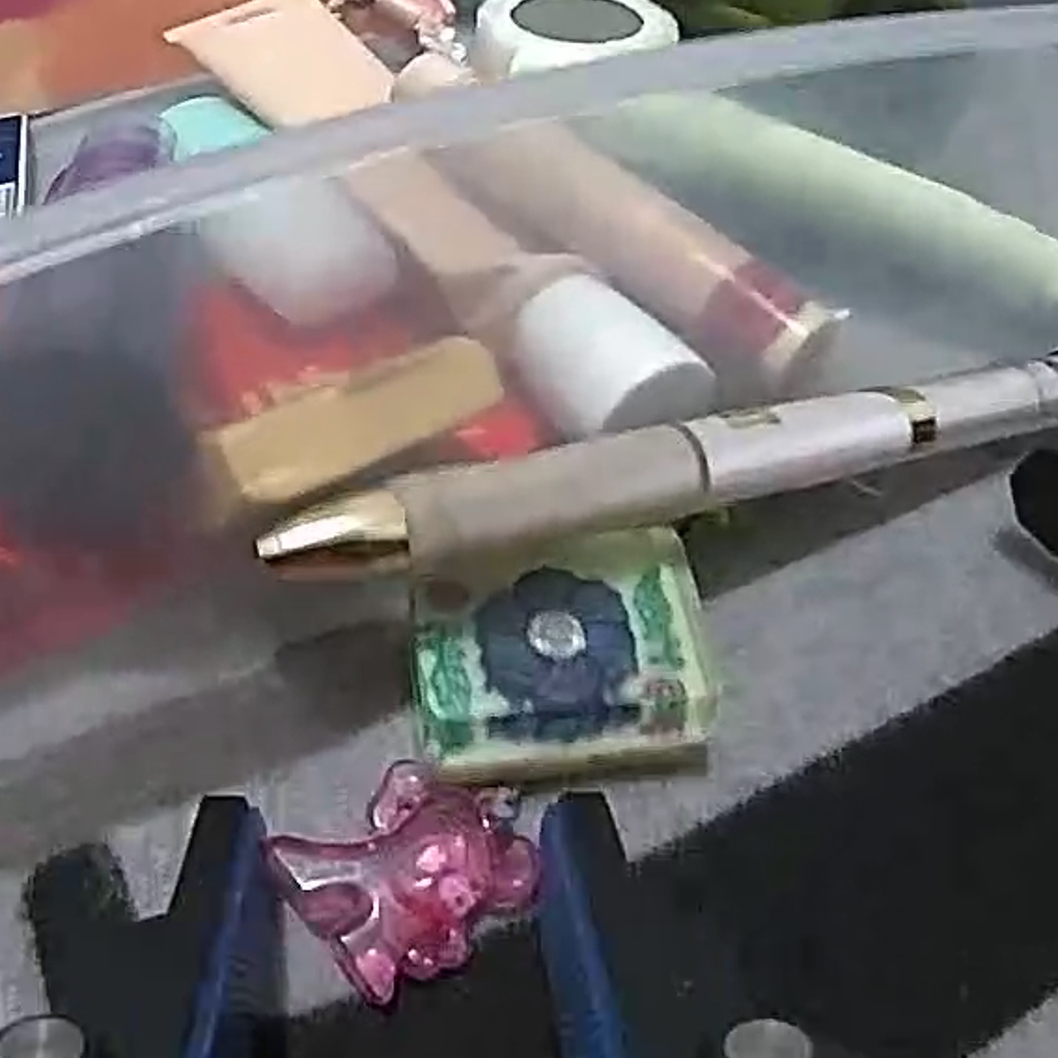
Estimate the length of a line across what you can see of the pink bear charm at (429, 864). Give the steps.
Real size ≈ 2.8 cm
Endpoints: (310, 932), (520, 813)
Size in the image = sqrt((520 - 310)^2 + (932 - 813)^2) = 241 px
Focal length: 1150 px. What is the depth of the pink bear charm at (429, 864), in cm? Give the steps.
Distance from the camera = focal length * real size / size in the image = 1150 * 2.8 / 241 = 13.4 cm
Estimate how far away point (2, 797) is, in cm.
13.4
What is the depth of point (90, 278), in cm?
8.9
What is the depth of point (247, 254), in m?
0.095
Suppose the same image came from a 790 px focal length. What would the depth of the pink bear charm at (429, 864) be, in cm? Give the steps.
Distance from the camera = focal length * real size / size in the image = 790 * 2.8 / 241 = 9.2 cm
